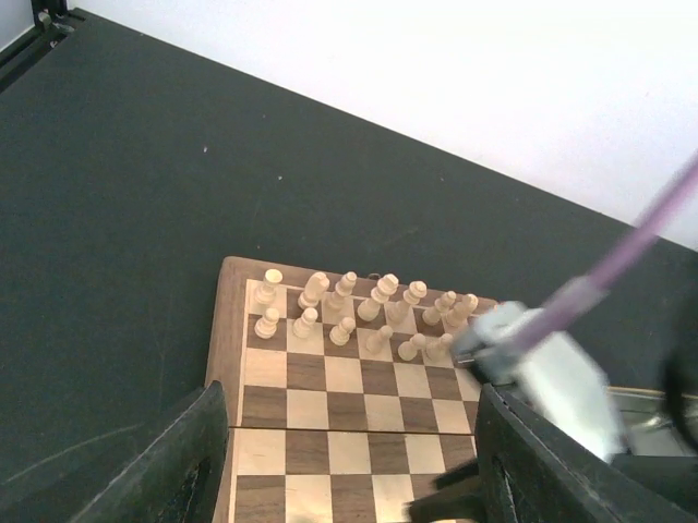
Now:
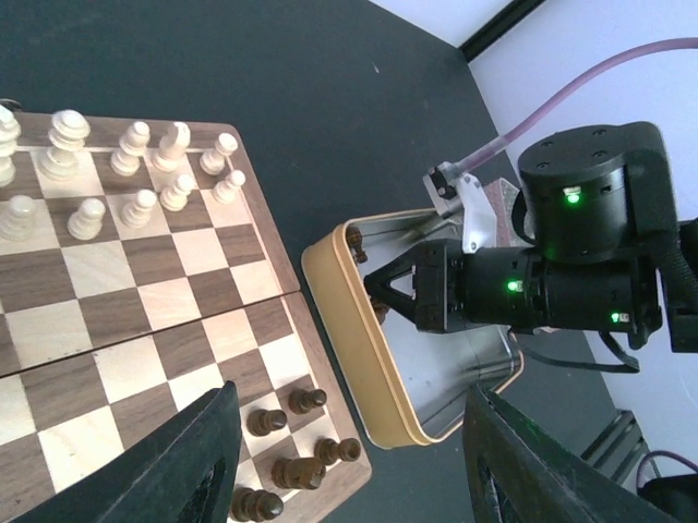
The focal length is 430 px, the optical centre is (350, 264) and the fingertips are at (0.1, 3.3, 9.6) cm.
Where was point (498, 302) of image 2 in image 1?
out of view
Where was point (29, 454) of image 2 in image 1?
[366, 487]
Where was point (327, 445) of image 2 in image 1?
out of view
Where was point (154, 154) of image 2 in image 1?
[449, 313]
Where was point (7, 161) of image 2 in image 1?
[379, 306]
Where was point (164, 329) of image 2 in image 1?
[446, 434]
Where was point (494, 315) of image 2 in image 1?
out of view
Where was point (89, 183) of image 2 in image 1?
[411, 326]
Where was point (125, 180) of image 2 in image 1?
[429, 328]
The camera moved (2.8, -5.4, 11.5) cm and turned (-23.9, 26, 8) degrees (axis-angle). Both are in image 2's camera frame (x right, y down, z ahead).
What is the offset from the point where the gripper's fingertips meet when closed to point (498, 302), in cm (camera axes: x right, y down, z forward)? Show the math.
Match in image 1: out of view, so can't triangulate
Depth by eye ~ 28.6 cm
Right of the camera ~ 10.0 cm
Down from the camera ~ 2.5 cm
Offset = (right, down, depth) - fingertips = (10.0, 2.5, 28.6) - (0.1, 3.3, 9.6) = (9.9, -0.8, 19.0) cm
Between the fingers? no
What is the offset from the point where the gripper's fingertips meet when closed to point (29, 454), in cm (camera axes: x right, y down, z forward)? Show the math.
Match in image 1: (366, 487)
Lens distortion: small
With the camera's turn undone = (366, 487) rotated by (23.9, -26, -8) degrees = (186, 306)
Shift in x = 186 - 29 = 157 px
Pixels from centre = 186 - 350 = -164 px
Depth = (focal length * move right - pixels from centre * move ahead) / shift = (430 * 2.8 - (-164) * 11.5) / 157 = (1204 - (-1886)) / 157 = 3090 / 157 = 19.7 cm
Right of the camera ~ -14.9 cm
Down from the camera ~ 8.9 cm
Offset = (right, down, depth) - fingertips = (-14.9, 8.9, 19.7) - (0.1, 3.3, 9.6) = (-15.0, 5.6, 10.1) cm
Between the fingers? no
